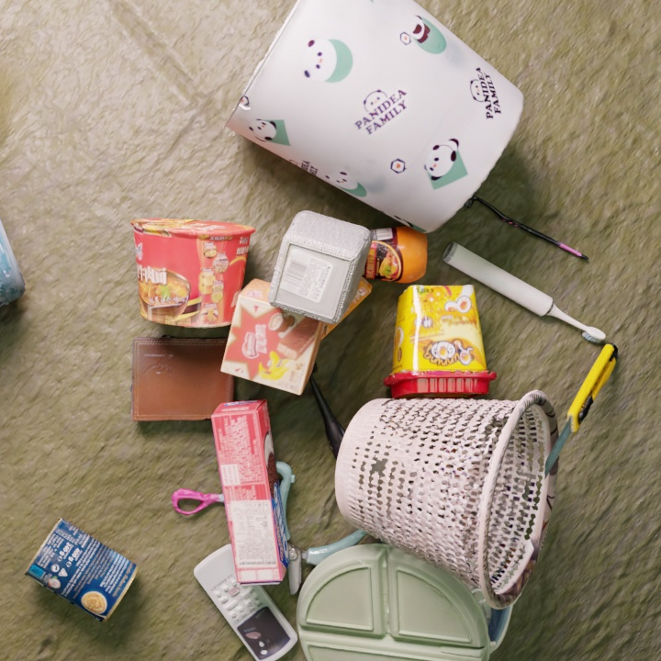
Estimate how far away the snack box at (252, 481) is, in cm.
96.8
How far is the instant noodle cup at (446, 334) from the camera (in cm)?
97.4
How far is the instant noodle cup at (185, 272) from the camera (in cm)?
94.2
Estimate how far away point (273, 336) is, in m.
0.897
